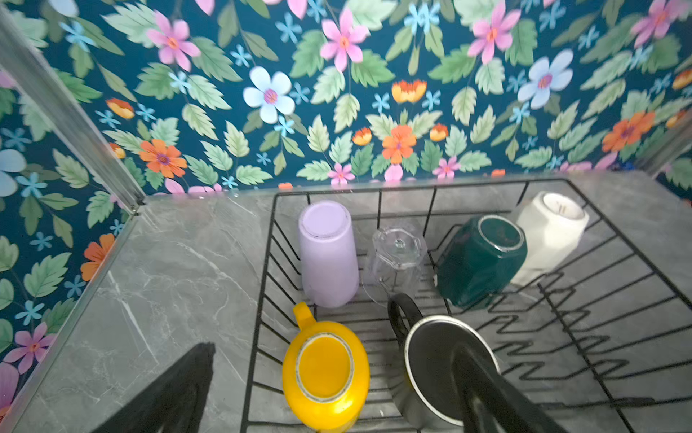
If the gripper drifted off the yellow mug near (324, 374) and ended up over the black mug near (431, 356), which way did it drift, right or left? -> right
To keep the black mug near (431, 356) from colliding with the yellow mug near (324, 374), which sideways direction in the image should it not be moved, left or right? -> left
